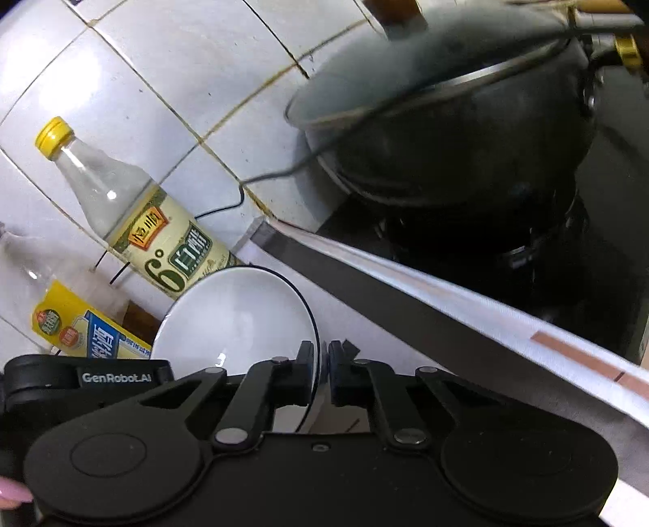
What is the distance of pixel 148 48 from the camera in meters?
0.200

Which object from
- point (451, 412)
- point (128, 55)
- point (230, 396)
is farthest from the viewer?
point (128, 55)

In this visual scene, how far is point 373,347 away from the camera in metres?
0.174

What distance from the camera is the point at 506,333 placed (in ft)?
0.430

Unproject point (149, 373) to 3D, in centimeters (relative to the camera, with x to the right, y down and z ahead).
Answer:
(-10.2, 5.5, 16.4)

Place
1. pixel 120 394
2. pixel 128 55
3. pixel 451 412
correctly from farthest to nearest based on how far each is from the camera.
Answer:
1. pixel 128 55
2. pixel 120 394
3. pixel 451 412

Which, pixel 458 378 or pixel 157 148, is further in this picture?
pixel 157 148

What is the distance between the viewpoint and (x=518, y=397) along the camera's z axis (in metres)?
0.110

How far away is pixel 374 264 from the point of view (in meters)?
0.214

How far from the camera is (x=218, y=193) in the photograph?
30.0 centimetres

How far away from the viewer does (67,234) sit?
21.8 cm

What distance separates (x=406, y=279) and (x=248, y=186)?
0.206 m

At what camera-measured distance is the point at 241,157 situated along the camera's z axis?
0.295m

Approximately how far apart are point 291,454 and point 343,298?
0.159 metres

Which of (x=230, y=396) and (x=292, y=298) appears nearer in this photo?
(x=230, y=396)

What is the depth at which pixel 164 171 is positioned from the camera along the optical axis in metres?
0.260

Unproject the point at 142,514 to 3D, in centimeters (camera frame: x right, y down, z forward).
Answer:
(-2.8, 3.7, 3.3)

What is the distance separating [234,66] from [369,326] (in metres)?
0.289

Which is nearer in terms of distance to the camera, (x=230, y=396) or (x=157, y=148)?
(x=230, y=396)

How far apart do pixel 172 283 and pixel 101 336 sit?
0.083 m

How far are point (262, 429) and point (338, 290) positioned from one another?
16.0 centimetres

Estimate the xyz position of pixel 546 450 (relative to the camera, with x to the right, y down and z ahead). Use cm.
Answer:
(4.8, 3.5, 4.3)

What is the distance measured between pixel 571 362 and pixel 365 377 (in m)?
0.103
